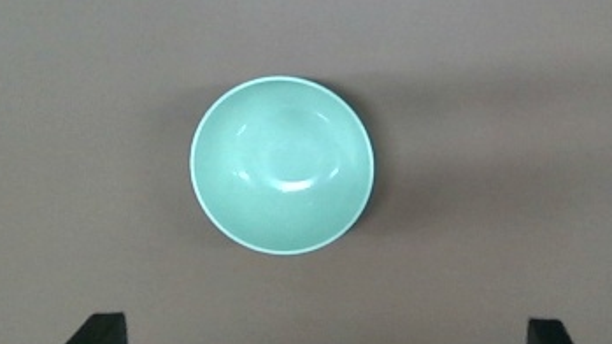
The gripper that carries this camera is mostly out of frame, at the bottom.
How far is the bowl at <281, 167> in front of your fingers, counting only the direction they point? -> 37.9 cm.
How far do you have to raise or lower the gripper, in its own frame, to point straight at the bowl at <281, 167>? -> 5.0 cm down.
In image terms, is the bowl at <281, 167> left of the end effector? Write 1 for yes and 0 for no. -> 1
